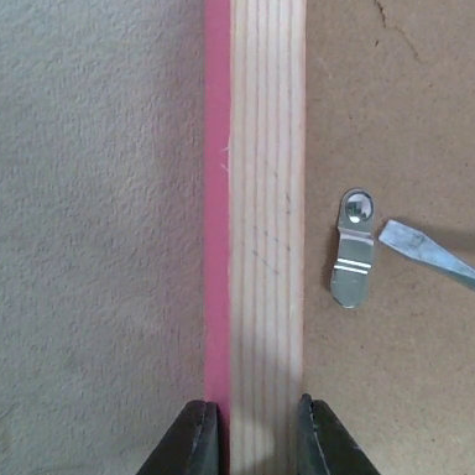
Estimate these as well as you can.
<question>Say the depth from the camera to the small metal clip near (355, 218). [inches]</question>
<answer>Estimated at 3.9 inches.</answer>
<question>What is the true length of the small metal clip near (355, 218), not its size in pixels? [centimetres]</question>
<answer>It measures roughly 2.4 centimetres.</answer>
